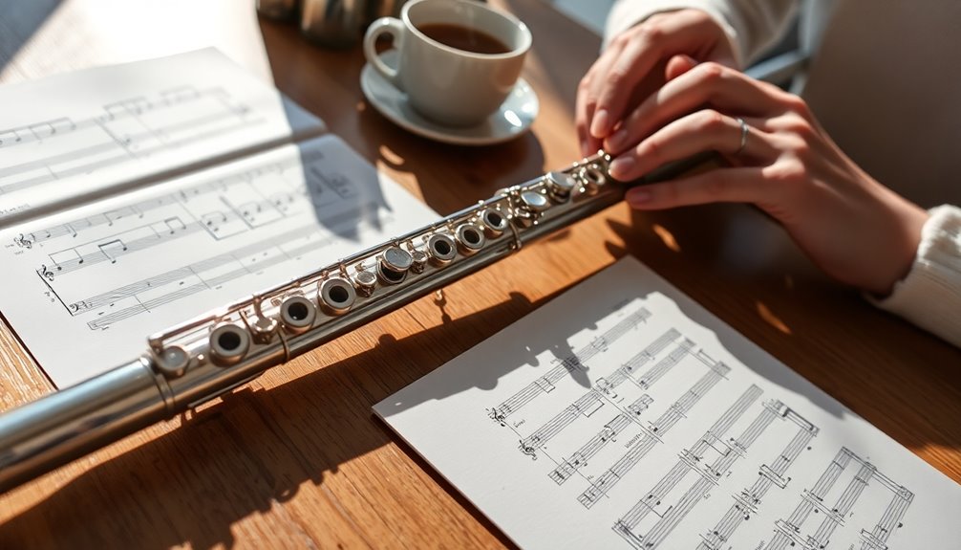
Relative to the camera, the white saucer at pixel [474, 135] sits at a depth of 87.8 cm.
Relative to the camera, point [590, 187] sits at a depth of 80.8 cm.
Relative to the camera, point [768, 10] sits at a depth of 108.6 cm.
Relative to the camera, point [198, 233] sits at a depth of 72.1 cm.
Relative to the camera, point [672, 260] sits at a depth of 84.1 cm.
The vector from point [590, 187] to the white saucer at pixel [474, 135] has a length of 12.3 cm.
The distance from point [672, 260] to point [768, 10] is 38.2 cm.
